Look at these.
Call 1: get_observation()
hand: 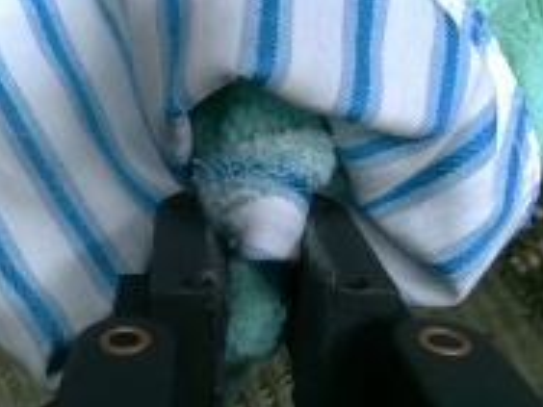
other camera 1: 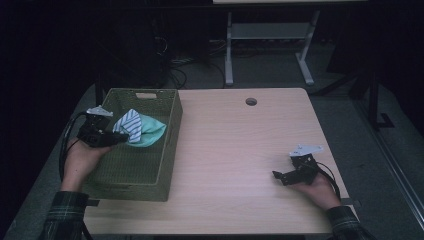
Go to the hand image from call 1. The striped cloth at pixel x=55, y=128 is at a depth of 0.095 m.
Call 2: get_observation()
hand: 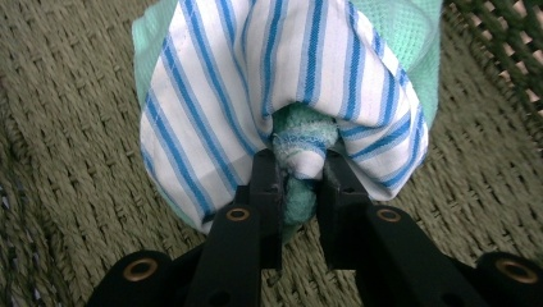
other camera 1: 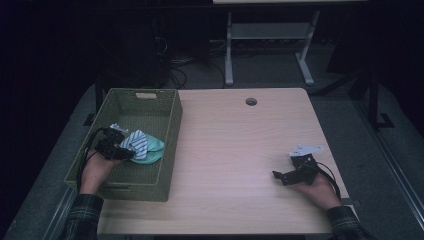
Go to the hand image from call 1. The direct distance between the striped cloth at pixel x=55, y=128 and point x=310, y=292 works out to 0.046 m.
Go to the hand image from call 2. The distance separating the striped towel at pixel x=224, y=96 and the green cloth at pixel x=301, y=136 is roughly 0.031 m.
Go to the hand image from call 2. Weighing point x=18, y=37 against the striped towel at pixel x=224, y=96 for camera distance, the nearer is the striped towel at pixel x=224, y=96.
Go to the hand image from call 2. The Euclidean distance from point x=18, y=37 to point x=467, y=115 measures 0.260 m.
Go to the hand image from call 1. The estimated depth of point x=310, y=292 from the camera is 0.086 m.
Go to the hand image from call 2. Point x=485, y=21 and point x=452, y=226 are 0.110 m apart.
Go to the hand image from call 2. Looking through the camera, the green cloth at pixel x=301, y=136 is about 0.090 m away.
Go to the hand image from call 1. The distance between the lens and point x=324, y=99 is 0.082 m.
